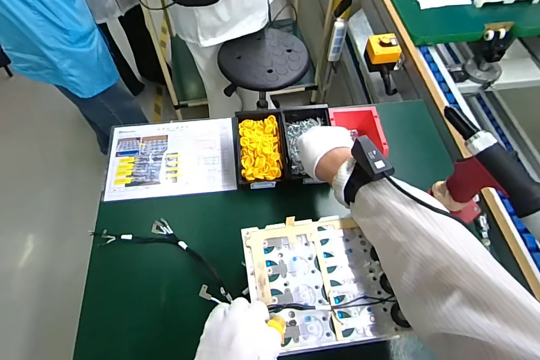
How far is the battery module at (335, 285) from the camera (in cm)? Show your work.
Endpoints: (249, 291), (383, 272)
Actual size: about 19.6 cm
Apparent size = sqrt((383 - 249)^2 + (291 - 272)^2) = 135 px
Focal length: about 320 px
Distance from the camera = focal length * actual size / apparent size = 320 * 19.6 / 135 = 46.5 cm
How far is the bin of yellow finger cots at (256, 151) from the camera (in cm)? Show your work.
Endpoints: (258, 110), (263, 182)
Actual size: about 16.0 cm
Apparent size = sqrt((263 - 258)^2 + (182 - 110)^2) = 72 px
Distance from the camera = focal length * actual size / apparent size = 320 * 16.0 / 72 = 71.1 cm
